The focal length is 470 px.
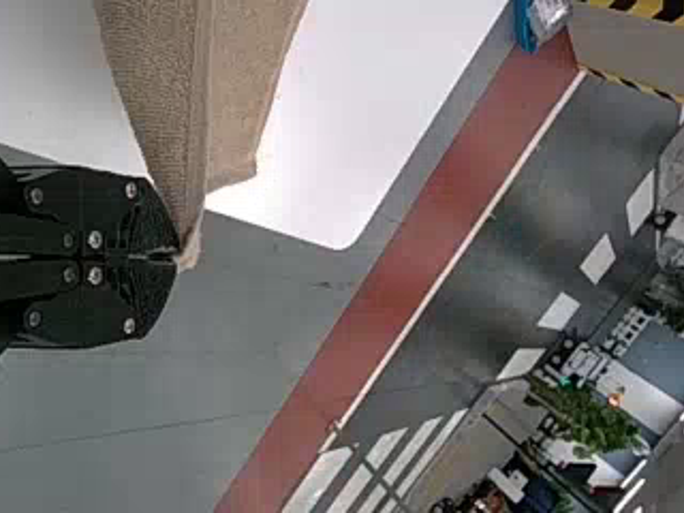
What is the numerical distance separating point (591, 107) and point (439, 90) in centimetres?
327.3

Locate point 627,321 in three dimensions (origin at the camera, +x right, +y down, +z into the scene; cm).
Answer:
(791.1, 181.3, 1298.6)

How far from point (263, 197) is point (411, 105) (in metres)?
0.242

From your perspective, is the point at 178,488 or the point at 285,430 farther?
the point at 285,430

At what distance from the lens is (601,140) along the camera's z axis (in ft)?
12.726

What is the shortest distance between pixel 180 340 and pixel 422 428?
4029 mm

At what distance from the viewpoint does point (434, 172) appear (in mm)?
2342

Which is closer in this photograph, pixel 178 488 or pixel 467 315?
pixel 178 488

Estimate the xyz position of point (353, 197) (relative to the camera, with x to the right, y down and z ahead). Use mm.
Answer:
(15, -81, 641)

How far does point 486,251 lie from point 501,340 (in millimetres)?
2330

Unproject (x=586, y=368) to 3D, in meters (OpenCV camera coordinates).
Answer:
(4.471, 2.056, 8.556)

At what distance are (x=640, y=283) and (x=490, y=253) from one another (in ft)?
35.882

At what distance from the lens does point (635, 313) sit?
12976 mm

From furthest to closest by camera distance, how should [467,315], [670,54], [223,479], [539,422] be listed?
[539,422], [467,315], [223,479], [670,54]

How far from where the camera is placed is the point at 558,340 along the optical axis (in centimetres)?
850.5

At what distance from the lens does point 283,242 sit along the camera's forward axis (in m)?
1.838

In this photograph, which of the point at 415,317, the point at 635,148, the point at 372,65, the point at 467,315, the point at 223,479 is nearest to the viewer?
the point at 372,65

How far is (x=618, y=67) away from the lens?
250.5 centimetres

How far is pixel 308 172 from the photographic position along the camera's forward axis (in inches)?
21.93

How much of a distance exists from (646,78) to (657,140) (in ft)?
11.166

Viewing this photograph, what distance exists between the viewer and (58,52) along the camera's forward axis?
0.326 meters

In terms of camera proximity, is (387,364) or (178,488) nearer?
(178,488)

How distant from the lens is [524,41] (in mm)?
2126
